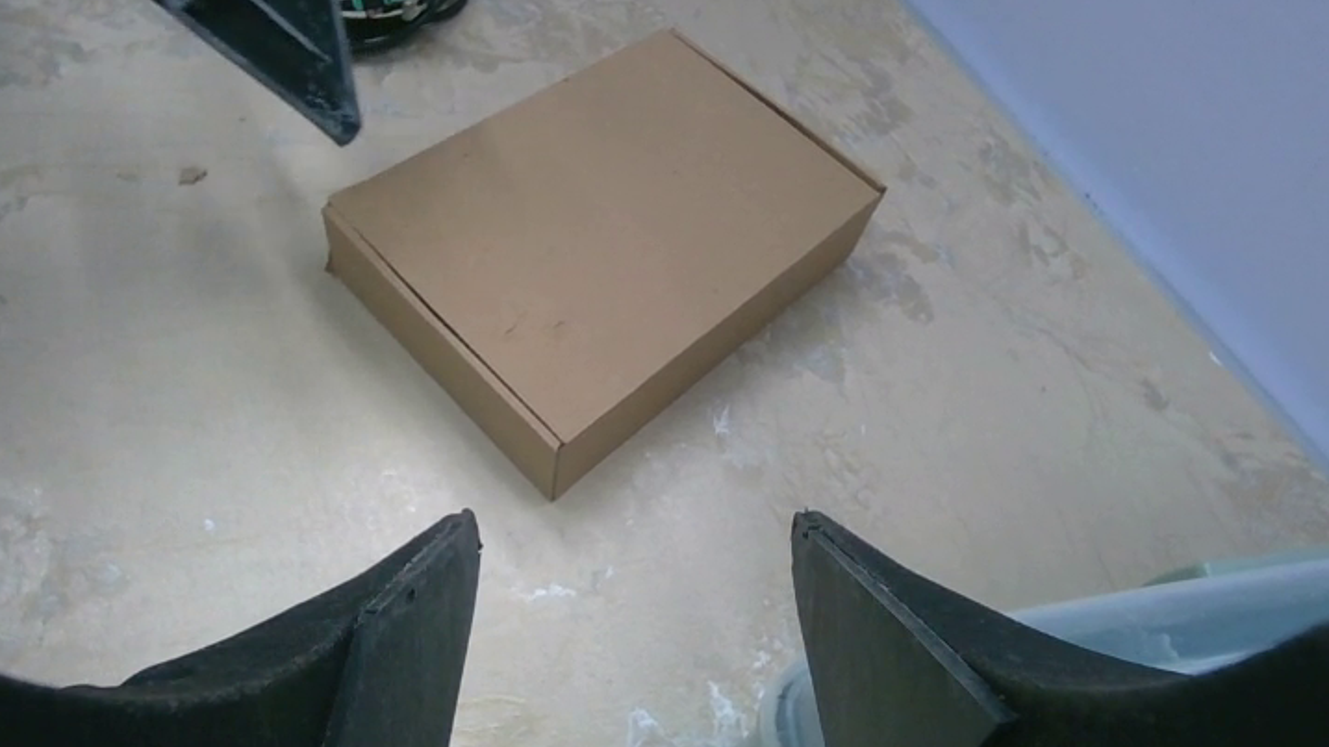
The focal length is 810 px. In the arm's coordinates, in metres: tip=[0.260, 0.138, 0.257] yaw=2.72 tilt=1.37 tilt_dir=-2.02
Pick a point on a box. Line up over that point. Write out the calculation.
Box: at (575, 253)
Where the gripper would land: (553, 716)
Error right in the picture ≈ -0.005 m (as if seen from straight overhead; perspective puts the point's pixel right of the landing spot)
Error up in the picture ≈ 0.214 m
Picture right, in the arm's axes = (cos(yaw), sin(yaw)) = (cos(2.72), sin(2.72)) = (-0.912, 0.409)
Picture up, in the arm's axes = (-sin(yaw), cos(yaw)) = (-0.409, -0.912)
Move = error right × picture right + error up × picture up = -0.005 × (-0.912, 0.409) + 0.214 × (-0.409, -0.912) = (-0.083, -0.197) m
Target = tip + move = (0.260, 0.138) + (-0.083, -0.197) = (0.177, -0.059) m
Length of the move = √((-0.083)² + (-0.197)²) = 0.214 m
Lined up before the move (within 0.02 m)? 0.214 ≥ 0.02, so no
